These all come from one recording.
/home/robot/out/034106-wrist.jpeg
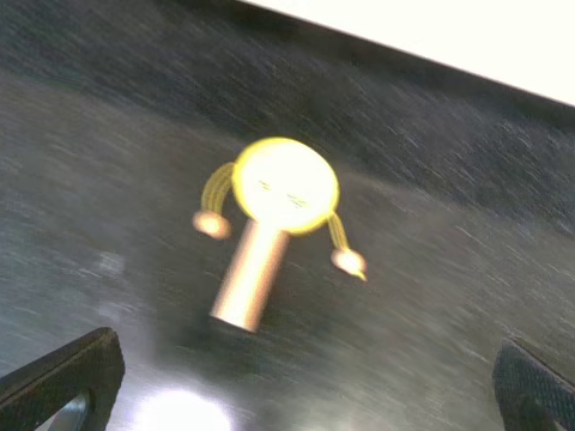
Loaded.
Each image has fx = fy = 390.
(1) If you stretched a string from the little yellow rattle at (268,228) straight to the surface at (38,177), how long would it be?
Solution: The distance of the little yellow rattle at (268,228) from the surface at (38,177) is about 12.2 cm.
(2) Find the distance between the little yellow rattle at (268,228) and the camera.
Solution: The range from the camera to the little yellow rattle at (268,228) is 20.3 cm.
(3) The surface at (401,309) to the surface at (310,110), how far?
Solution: From the surface at (401,309) to the surface at (310,110) it is 12.4 cm.
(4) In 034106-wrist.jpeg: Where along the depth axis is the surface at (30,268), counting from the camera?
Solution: The picture puts the surface at (30,268) at a depth of 19.8 cm.
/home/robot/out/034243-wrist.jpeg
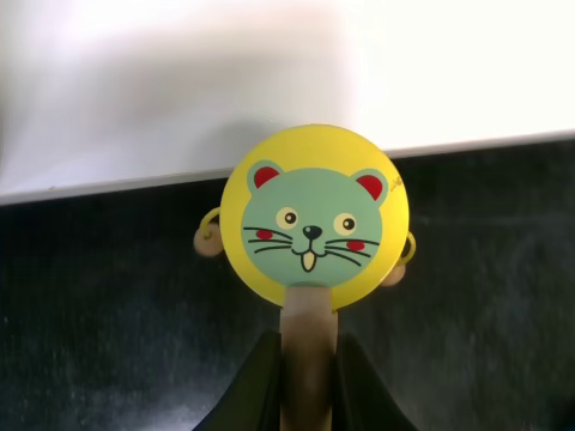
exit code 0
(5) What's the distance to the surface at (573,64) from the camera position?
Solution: The surface at (573,64) sits 21.7 cm from the camera.
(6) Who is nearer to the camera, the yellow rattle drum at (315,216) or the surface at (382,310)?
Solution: In the depth comparison of the yellow rattle drum at (315,216) and the surface at (382,310), the closer one is the yellow rattle drum at (315,216).
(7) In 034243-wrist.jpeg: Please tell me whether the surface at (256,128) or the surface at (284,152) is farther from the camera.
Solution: Of the surface at (256,128) and the surface at (284,152), the one farther from the camera is the surface at (256,128).
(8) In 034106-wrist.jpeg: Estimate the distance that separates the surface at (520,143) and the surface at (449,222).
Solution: Straight-line distance, the surface at (520,143) to the surface at (449,222): 7.3 cm.
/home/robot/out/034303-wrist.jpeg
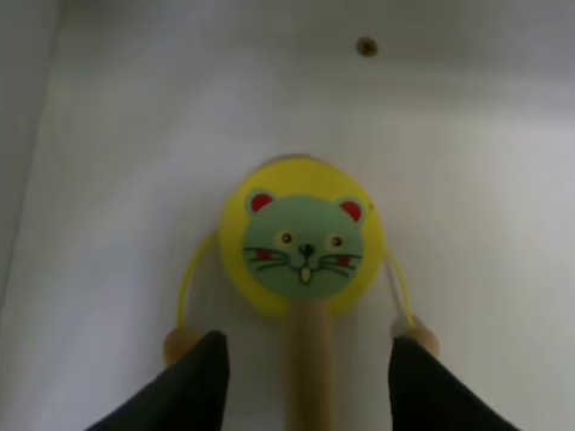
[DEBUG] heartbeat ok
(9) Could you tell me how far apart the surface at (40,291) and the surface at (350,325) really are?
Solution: The 3D distance between the surface at (40,291) and the surface at (350,325) comes to 9.3 cm.
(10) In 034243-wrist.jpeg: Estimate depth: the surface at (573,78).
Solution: Relative to the camera, the surface at (573,78) sits at a depth of 21.5 cm.
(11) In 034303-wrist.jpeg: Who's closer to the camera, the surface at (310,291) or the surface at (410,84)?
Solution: When the surface at (310,291) and the surface at (410,84) are compared by distance to the camera, the closer is the surface at (310,291).
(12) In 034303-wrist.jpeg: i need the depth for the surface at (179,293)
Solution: From the look of it, the surface at (179,293) is 12.0 cm from the camera.
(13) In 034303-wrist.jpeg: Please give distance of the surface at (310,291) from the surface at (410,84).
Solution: distance from the surface at (310,291) to the surface at (410,84) is roughly 8.7 cm
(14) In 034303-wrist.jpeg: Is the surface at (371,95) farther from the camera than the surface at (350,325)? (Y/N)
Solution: Y.
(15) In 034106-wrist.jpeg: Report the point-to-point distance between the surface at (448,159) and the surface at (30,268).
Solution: The estimated distance from the surface at (30,268) to the surface at (448,159) is 23.2 cm.
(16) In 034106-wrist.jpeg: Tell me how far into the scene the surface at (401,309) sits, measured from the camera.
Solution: The depth of the surface at (401,309) is 20.7 cm.
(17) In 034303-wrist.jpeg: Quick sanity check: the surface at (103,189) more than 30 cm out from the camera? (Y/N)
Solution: N.
